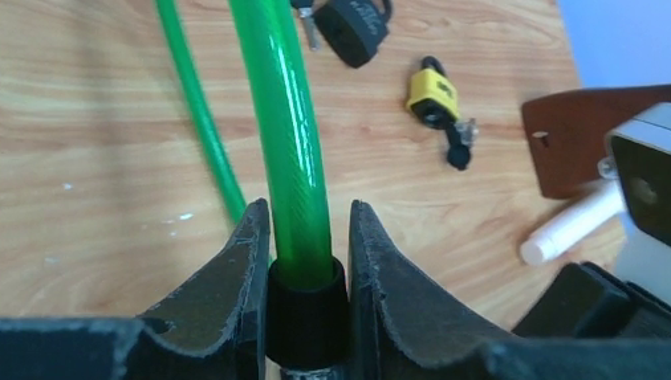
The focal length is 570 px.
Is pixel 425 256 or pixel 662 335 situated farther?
pixel 425 256

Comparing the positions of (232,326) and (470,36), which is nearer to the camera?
(232,326)

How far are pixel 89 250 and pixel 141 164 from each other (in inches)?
2.26

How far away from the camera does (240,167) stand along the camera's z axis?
14.83 inches

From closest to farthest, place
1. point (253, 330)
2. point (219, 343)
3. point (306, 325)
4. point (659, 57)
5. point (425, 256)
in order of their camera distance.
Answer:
1. point (219, 343)
2. point (253, 330)
3. point (306, 325)
4. point (425, 256)
5. point (659, 57)

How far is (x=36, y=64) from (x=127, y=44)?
0.056 meters

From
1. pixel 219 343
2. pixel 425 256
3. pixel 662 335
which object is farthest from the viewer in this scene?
pixel 425 256

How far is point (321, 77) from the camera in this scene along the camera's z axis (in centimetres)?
44.1

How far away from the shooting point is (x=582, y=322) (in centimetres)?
17.9

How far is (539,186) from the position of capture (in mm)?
615

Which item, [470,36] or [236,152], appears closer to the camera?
[236,152]

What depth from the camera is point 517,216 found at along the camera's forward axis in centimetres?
57.6

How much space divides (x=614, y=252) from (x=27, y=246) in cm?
63.4

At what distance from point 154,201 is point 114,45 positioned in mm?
98

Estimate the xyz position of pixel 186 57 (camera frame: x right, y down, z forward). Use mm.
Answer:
(-95, -84, 355)

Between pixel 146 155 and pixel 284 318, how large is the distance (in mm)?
242

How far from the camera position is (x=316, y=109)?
1.414 ft

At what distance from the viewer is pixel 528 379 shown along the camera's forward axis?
1.51 inches

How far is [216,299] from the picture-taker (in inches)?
3.39

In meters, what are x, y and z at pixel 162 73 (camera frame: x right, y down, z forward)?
(-0.109, -0.074, 0.354)

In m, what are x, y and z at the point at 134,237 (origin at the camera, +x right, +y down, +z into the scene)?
(-0.113, 0.027, 0.322)

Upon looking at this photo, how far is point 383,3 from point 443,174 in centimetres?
16.0

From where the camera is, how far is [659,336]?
171 mm
